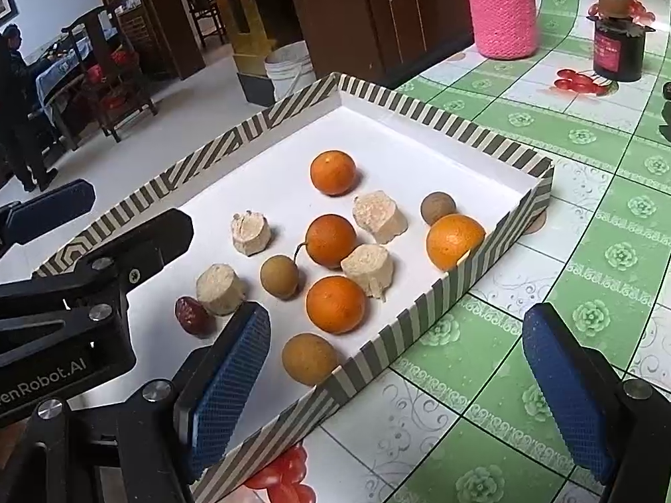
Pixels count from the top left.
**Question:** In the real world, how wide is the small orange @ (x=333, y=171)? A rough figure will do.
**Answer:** about 0.03 m

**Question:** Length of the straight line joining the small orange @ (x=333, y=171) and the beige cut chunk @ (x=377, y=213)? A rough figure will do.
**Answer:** about 0.05 m

